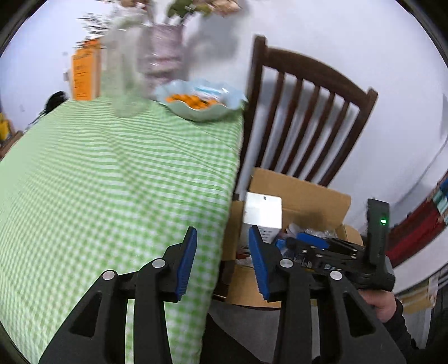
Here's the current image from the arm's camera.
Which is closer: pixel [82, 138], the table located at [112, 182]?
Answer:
the table located at [112, 182]
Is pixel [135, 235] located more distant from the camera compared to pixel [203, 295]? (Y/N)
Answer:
Y
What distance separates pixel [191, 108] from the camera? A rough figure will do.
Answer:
30 cm
